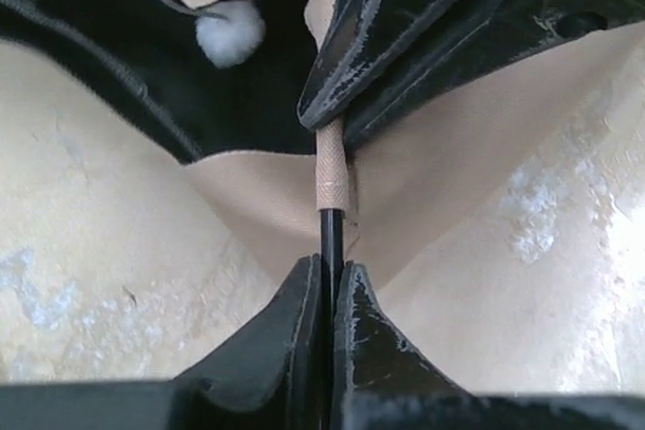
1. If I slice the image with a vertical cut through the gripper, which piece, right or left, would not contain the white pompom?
Right.
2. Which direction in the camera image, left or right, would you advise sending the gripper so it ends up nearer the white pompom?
Left.
